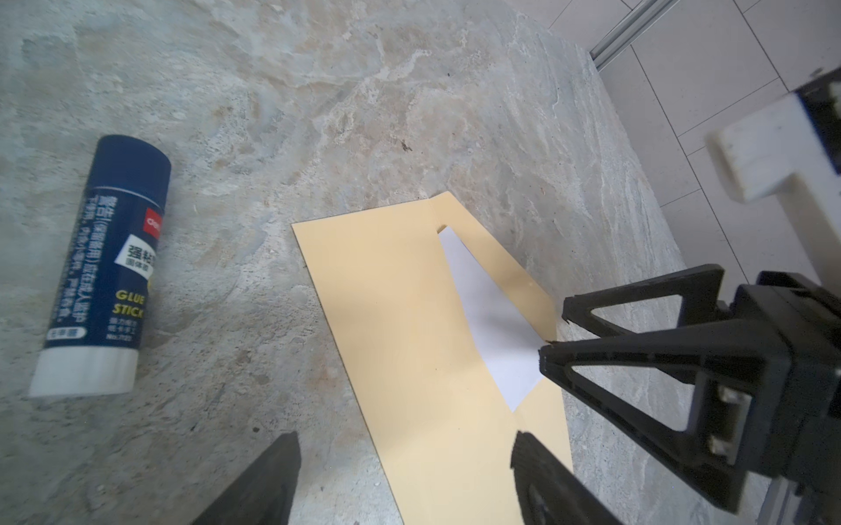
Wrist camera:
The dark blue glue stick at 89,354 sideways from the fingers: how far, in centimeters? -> left 10.7 cm
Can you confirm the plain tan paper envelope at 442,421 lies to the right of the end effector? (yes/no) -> yes
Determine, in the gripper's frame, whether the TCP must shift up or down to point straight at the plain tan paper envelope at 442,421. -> down
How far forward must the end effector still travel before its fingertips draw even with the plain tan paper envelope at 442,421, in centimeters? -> 6.5 cm
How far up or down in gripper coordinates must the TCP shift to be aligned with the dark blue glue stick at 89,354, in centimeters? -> up 2.2 cm
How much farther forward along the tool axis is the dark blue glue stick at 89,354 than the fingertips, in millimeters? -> 18 mm
